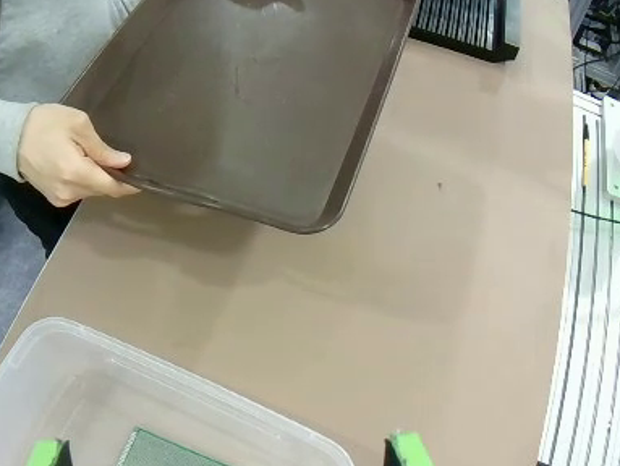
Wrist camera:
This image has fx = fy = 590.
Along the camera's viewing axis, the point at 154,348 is 58.6 cm out.
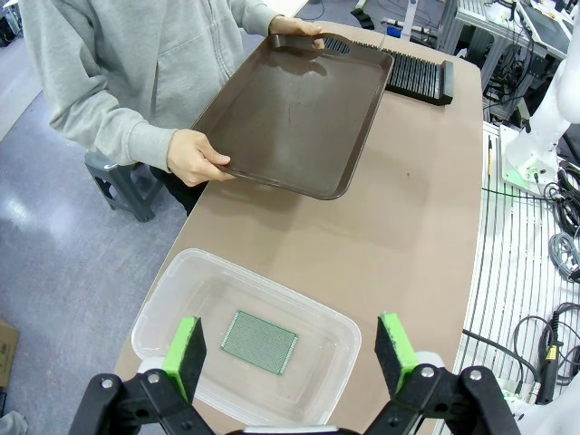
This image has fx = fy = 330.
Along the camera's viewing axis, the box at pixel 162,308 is 50.3 cm out.
